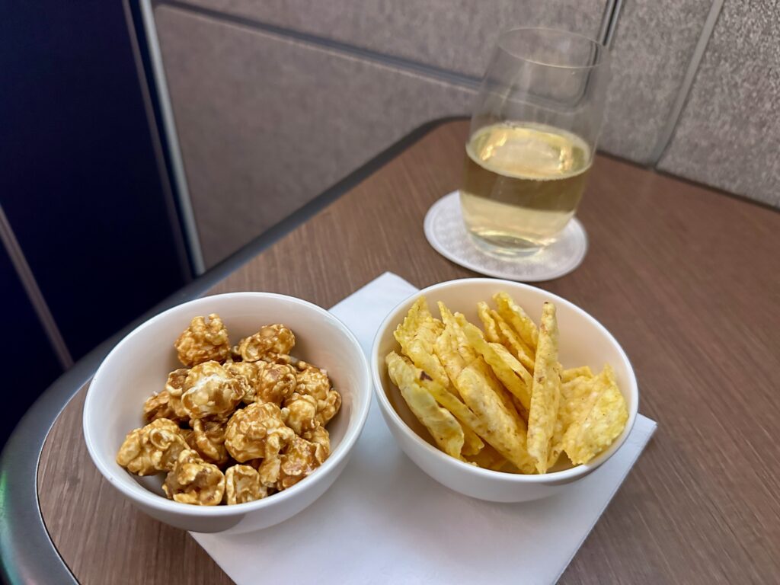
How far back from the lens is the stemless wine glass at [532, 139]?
That's 0.409m.

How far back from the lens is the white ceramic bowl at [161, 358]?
That's 0.318m.

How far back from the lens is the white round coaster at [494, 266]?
That's 0.424m.

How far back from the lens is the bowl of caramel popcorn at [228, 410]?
That's 0.295m.

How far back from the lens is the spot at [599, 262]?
That's 0.434m.

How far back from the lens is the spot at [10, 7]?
That's 0.529m.

